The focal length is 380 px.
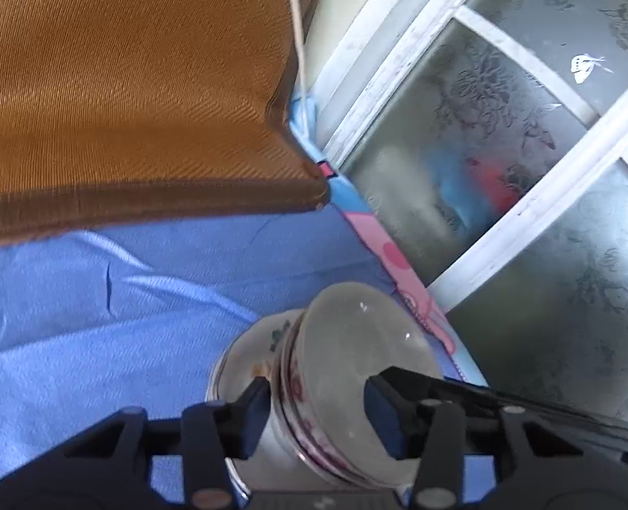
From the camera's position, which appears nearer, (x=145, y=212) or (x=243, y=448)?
(x=243, y=448)

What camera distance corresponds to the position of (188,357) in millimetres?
188

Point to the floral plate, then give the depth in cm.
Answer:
(253,350), 17.5 cm

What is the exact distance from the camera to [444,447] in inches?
2.82

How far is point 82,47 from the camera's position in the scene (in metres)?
0.25

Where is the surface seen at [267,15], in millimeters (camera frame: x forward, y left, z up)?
(334, 49, 249)

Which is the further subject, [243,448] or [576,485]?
[243,448]

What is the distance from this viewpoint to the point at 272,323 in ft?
0.62

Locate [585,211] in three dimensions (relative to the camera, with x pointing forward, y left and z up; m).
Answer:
(0.308, -0.270, 0.051)

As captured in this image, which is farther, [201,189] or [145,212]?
[201,189]

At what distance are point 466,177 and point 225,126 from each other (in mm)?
288

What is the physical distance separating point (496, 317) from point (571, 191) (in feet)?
0.56

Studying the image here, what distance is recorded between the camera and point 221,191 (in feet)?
0.96

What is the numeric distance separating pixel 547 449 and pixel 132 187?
274 millimetres

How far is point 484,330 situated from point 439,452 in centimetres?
38.8

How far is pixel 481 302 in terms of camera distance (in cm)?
41.2

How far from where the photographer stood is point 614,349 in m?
0.29

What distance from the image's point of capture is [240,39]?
34.0cm

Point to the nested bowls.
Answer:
(355, 396)
